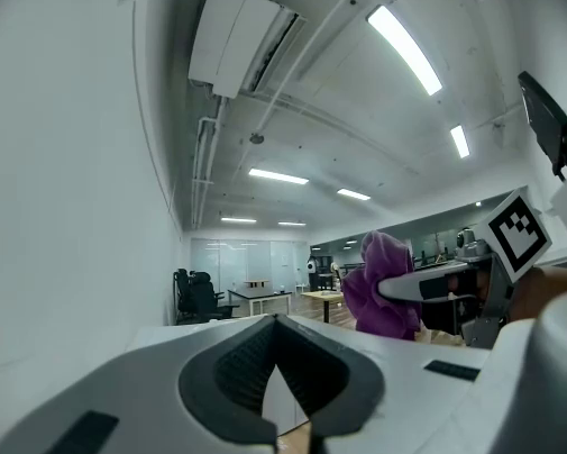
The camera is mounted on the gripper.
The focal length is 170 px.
I'd like the distance from the camera to the spot at pixel column 240, row 100.
A: 0.72 m B: 1.25 m C: 2.18 m
C
Between the spot at pixel column 422, row 277 and the spot at pixel column 182, row 89, which is nearer the lens?
A: the spot at pixel column 422, row 277 B: the spot at pixel column 182, row 89
A
Tell me the distance from the camera to the spot at pixel column 179, row 125.
A: 0.23 m B: 2.12 m C: 0.48 m D: 1.01 m
B
Tell me the distance from the camera to the spot at pixel column 332, row 115.
A: 4.46 m B: 1.29 m C: 8.28 m D: 2.40 m
D
Let me know the depth of the spot at pixel column 199, row 141.
A: 0.99 m B: 1.86 m
B
Q: distance between the spot at pixel column 182, row 89 and the spot at pixel column 179, row 125?
A: 1.43 m B: 0.40 m C: 0.75 m
C
What's the distance to the spot at pixel column 293, row 163 from the camera position?
A: 3.90 m B: 1.94 m
A
